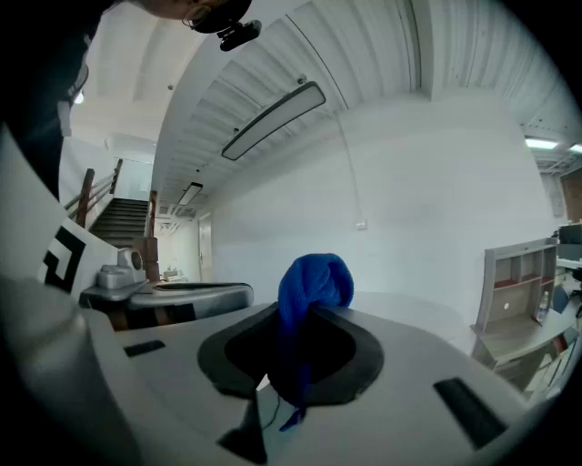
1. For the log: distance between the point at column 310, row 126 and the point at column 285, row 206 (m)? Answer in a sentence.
Going straight from the point at column 310, row 126 to the point at column 285, row 206 covers 1.051 m.
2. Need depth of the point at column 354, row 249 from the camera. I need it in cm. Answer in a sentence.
The distance from the camera to the point at column 354, row 249 is 114.2 cm.
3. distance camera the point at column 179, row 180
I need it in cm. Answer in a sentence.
The point at column 179, row 180 appears at a camera distance of 229.3 cm.
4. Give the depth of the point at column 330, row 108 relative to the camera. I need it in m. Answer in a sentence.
The range from the camera to the point at column 330, row 108 is 1.202 m.
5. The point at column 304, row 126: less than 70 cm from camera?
No.
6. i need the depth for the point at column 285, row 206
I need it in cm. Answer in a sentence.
Looking through the camera, the point at column 285, row 206 is about 162.5 cm away.
